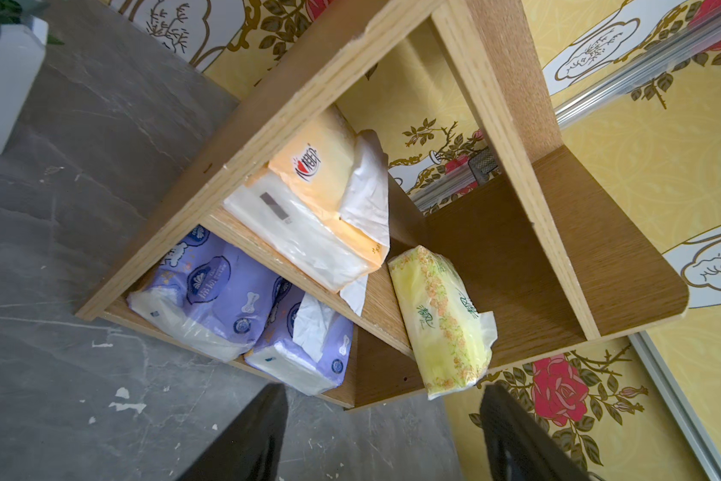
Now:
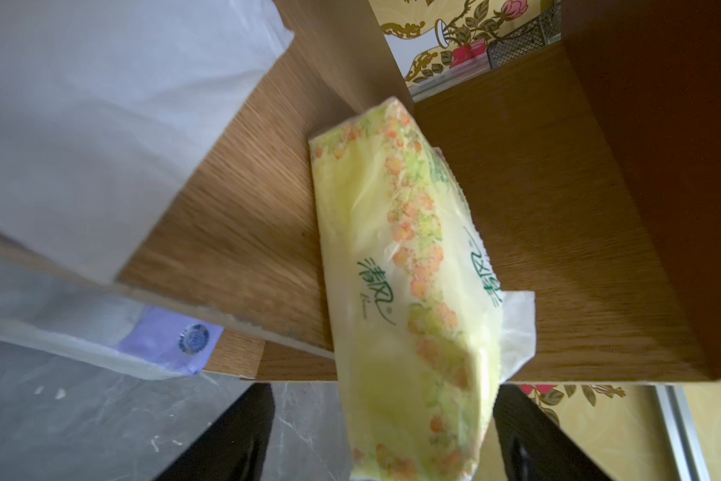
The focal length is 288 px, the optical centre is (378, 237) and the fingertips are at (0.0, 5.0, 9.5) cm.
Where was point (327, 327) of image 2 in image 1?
[407, 337]
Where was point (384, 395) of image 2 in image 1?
[435, 356]
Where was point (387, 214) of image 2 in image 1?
[425, 287]
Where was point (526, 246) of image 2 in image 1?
[499, 292]
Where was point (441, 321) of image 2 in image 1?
[451, 323]
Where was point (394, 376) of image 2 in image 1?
[437, 347]
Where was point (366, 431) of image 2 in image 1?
[430, 374]
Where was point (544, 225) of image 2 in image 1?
[506, 280]
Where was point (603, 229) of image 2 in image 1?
[534, 277]
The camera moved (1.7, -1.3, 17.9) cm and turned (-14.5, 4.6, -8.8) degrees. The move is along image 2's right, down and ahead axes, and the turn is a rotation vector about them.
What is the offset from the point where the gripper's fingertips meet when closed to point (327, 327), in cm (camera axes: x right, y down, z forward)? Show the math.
Same point in image 1: (407, 337)
Lens distortion: small, but non-square pixels can throw off triangulation
Depth ~ 11.7 cm
Right of the camera ~ -2.1 cm
Down from the camera ~ 3.4 cm
Offset = (right, down, depth) - fingertips = (-2.1, 3.4, 11.7) - (0.0, 5.0, 9.5) = (-2.1, -1.6, 2.2) cm
If I closed now, would that point be between the fingertips? no
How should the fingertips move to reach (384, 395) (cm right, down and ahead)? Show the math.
Same point in image 1: (435, 356)
Lens distortion: small, but non-square pixels can throw off triangulation
Depth ~ 9.6 cm
Right of the camera ~ 0.2 cm
Down from the camera ~ 4.9 cm
Offset = (right, down, depth) - fingertips = (0.2, 4.9, 9.6) - (0.0, 5.0, 9.5) = (0.2, -0.1, 0.1) cm
If I closed now, would that point be between the fingertips? yes
